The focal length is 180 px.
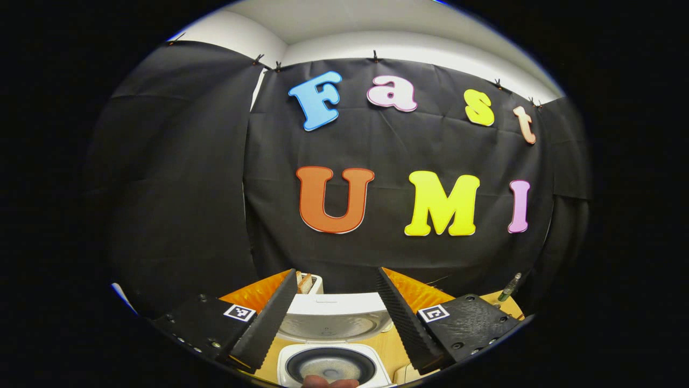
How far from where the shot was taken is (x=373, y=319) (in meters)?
0.210

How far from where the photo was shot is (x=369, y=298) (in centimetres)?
21.2

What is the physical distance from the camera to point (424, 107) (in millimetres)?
610

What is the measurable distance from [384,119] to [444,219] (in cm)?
54.1

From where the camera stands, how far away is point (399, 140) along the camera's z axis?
649 mm

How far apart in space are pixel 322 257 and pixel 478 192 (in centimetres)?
76.7

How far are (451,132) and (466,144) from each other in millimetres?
93

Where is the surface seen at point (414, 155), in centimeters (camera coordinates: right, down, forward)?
(28.9, -18.6, 64.1)

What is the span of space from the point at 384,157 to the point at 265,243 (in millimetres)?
723

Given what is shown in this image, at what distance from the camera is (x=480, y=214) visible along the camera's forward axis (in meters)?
0.584

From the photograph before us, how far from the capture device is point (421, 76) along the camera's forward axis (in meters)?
0.586

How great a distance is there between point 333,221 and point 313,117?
534 millimetres

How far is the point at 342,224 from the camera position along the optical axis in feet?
2.298

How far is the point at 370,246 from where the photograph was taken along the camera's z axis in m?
0.676

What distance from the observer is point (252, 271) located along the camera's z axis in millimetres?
723

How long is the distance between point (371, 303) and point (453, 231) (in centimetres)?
59.7

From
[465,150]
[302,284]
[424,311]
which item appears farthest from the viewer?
[465,150]

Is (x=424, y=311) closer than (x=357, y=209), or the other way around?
(x=424, y=311)

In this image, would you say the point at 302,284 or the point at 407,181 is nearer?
the point at 302,284

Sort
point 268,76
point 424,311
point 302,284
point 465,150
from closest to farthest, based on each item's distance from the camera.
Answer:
point 424,311 → point 302,284 → point 465,150 → point 268,76

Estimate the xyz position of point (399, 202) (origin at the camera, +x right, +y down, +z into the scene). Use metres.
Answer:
(0.221, 0.032, 0.659)

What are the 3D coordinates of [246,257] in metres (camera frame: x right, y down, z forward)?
(-0.479, 0.348, 0.702)
